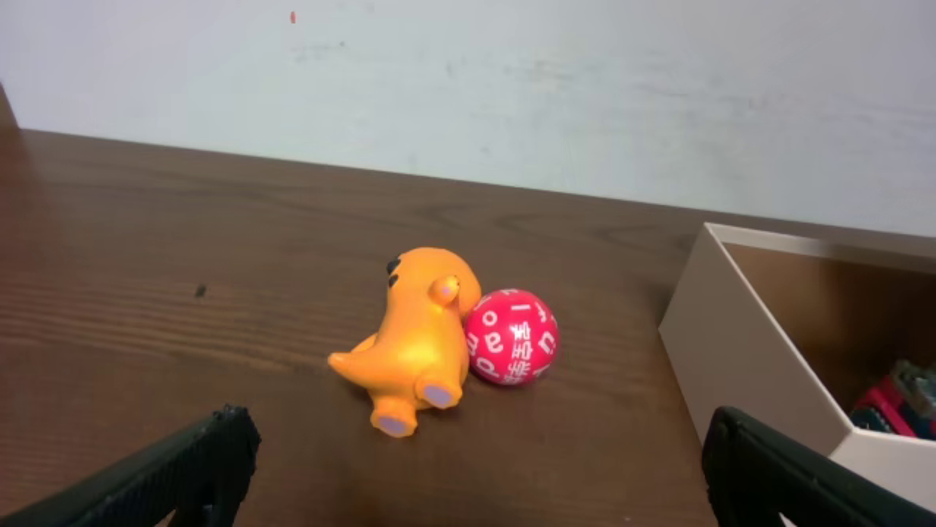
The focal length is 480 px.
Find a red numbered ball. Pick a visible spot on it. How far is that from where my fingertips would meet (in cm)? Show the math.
Where the fingertips would meet: pixel (467, 433), depth: about 9.5 cm
Red numbered ball: pixel (512, 330), depth: about 29.1 cm
Forward = object depth - fingertip depth = 29.1 - 9.5 = 19.6 cm
Right of the fingertips: about 2.5 cm
Down from the fingertips: about 0.6 cm
Straight-line distance = sqrt(forward^2 + right^2 + down^2) = sqrt(19.6^2 + 2.5^2 + 0.6^2) = 19.8 cm
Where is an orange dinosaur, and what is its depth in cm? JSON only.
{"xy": [407, 363], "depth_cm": 25.3}
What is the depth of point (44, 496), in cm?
22.9
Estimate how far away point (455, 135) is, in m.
0.581
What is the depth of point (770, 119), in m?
0.561
